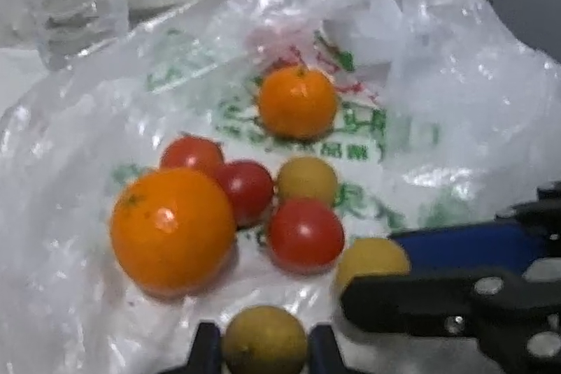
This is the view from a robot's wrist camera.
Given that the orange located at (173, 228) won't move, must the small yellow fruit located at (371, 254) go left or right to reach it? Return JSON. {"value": "left"}
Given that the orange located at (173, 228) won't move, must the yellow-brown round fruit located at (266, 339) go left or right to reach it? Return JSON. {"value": "left"}
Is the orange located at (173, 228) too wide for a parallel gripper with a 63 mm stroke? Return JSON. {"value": false}
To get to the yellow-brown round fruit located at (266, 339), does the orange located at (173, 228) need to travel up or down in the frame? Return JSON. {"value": "down"}
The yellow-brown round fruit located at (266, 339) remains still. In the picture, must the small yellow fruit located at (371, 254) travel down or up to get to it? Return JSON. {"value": "down"}
